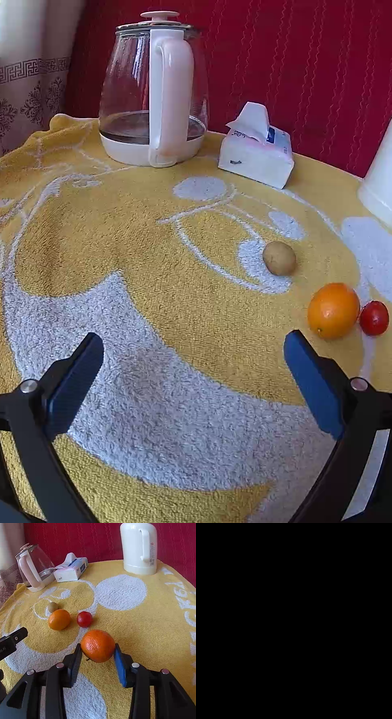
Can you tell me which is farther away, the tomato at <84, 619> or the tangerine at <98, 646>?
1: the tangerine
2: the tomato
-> 2: the tomato
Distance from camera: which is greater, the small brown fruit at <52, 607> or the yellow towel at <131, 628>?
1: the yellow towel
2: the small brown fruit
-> 2: the small brown fruit
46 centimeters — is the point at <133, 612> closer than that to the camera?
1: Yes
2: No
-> 1: Yes
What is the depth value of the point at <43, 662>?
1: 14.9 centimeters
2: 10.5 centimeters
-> 1: 14.9 centimeters
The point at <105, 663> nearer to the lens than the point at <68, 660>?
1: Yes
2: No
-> 2: No
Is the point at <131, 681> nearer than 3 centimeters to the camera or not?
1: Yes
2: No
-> 2: No
